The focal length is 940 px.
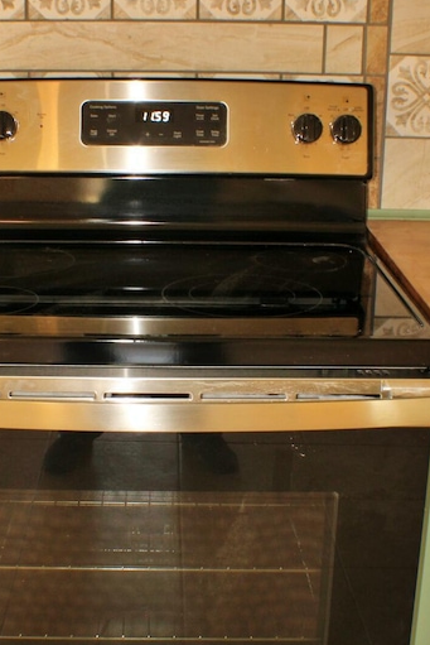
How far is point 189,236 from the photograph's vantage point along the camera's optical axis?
168 centimetres

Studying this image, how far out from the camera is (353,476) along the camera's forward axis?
1287 mm

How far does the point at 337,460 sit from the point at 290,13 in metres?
0.91

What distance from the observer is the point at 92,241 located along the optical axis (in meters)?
1.66

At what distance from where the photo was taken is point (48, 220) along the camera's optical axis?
166cm

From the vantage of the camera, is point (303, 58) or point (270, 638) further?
point (303, 58)

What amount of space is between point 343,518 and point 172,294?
1.32 ft

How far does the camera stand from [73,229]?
5.45 feet

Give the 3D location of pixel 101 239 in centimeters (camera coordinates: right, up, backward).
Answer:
(-20, 15, -166)

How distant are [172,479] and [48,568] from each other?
8.8 inches

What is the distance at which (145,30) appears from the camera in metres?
1.76

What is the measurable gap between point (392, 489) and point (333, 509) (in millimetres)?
85

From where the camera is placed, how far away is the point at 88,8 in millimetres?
1746

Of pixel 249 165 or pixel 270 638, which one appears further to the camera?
pixel 249 165

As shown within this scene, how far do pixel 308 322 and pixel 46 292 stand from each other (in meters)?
0.39

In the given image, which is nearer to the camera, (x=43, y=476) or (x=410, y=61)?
(x=43, y=476)

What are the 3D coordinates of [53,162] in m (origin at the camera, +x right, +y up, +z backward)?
(-0.28, 0.28, -1.63)

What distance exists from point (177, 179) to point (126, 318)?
0.46 metres

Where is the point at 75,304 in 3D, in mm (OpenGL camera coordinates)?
(-200, 25, -1334)

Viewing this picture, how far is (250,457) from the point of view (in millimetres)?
1252

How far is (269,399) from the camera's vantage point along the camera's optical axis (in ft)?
4.03
